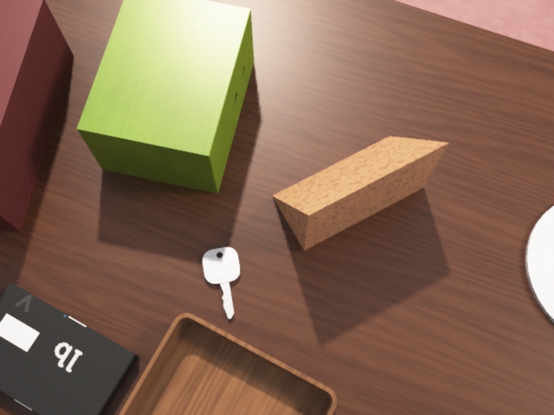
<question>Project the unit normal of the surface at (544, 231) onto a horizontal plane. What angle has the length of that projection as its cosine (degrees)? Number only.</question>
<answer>90</answer>
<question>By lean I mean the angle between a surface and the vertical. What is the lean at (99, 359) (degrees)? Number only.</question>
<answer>90</answer>
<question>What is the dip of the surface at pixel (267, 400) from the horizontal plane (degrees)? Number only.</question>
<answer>0</answer>
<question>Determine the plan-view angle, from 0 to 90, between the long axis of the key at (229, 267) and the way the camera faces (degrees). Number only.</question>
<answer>10</answer>
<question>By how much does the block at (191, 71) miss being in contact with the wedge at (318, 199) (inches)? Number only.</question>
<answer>1.4</answer>
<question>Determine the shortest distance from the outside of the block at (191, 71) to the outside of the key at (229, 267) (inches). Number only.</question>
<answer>1.5</answer>
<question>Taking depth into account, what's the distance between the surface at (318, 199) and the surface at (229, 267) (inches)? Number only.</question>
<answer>3.0</answer>
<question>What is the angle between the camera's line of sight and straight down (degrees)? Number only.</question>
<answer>20</answer>
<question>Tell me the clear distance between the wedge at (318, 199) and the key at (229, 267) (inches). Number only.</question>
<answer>1.5</answer>
